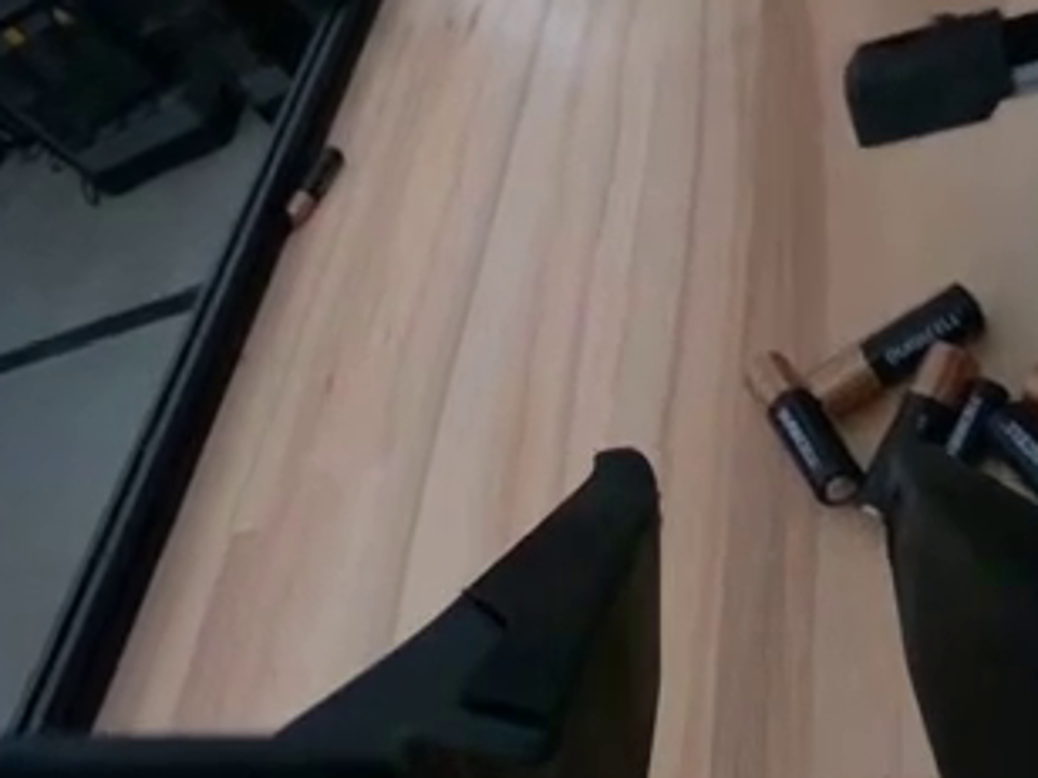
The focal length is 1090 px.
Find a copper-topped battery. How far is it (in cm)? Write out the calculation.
Location: (945, 321)
Endpoints: (821, 396), (977, 302)
Size in pixels = √((977 − 821)² + (396 − 302)²) = 182 px
True size ≈ 4.8 cm
Distance from the camera = focal length × true size / size in pixels = 1090 × 4.8 / 182 = 28.7 cm
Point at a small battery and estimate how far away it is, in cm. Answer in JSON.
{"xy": [797, 415], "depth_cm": 29.2}
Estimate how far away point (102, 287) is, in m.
2.634
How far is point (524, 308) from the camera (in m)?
0.400
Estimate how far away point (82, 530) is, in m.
2.049
